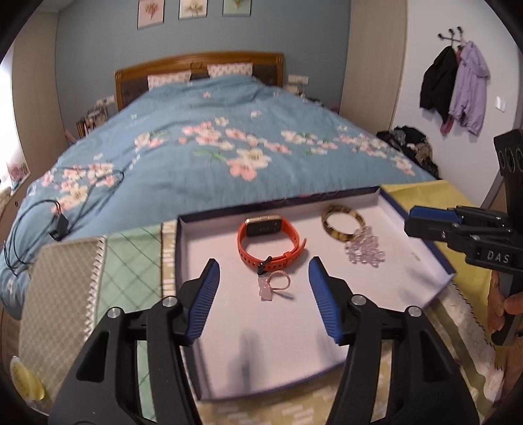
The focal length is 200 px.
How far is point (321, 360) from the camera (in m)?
0.128
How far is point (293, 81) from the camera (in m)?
1.967
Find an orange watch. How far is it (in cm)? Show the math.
Position in the image: (267, 225)
Opposite edges: (244, 221), (289, 265)
Apparent size = √((289 - 244)² + (265 - 221)²) = 63 px
Physical size ≈ 6.5 cm
Depth = focal length × physical size / apparent size = 200 × 6.5 / 63 = 20.6 cm
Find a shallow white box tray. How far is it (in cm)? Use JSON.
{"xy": [255, 347], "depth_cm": 13.8}
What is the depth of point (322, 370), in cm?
11.7
